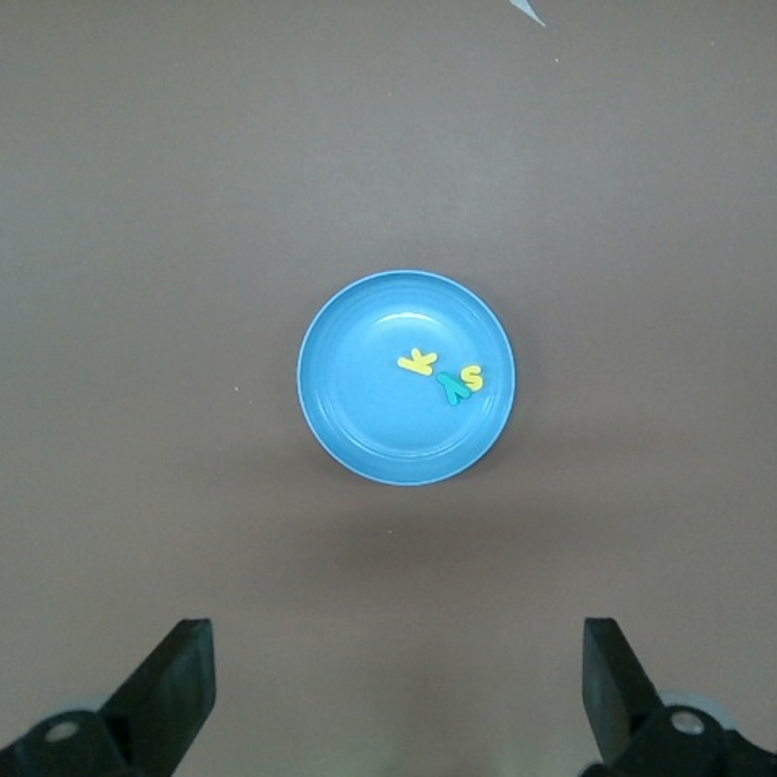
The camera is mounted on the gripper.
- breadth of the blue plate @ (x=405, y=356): 20cm.
